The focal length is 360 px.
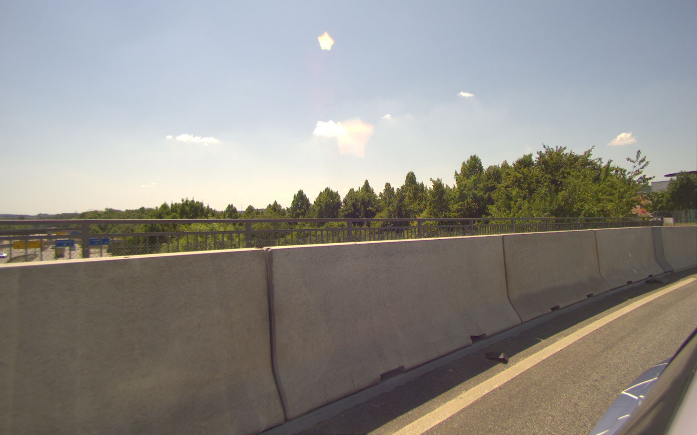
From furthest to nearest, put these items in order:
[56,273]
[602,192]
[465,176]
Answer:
[465,176], [602,192], [56,273]

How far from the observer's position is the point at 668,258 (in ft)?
30.5

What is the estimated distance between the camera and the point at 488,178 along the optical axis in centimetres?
3888

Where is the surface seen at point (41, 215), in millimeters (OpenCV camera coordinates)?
(-3414, 25, 4064)

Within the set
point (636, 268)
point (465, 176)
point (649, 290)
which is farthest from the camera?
point (465, 176)

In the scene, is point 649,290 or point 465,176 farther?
point 465,176

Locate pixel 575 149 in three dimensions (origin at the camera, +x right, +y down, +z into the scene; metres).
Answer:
(18.63, -4.97, 28.98)

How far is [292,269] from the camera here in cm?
5945

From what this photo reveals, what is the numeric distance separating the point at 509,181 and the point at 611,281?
23.0 meters

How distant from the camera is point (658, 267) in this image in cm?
857

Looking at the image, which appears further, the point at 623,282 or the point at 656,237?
the point at 656,237

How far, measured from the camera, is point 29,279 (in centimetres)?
398

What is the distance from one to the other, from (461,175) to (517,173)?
1211cm

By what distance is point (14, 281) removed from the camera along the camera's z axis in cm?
396

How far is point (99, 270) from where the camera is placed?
4364 millimetres

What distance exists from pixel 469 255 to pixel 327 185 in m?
68.1

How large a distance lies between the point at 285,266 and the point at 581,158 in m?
46.7

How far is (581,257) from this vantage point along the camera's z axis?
626 cm

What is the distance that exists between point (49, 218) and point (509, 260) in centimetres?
569

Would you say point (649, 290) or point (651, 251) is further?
point (651, 251)

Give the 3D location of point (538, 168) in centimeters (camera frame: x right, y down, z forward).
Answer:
(1554, -346, 2874)

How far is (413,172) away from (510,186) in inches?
1025

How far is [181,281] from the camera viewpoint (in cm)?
2226
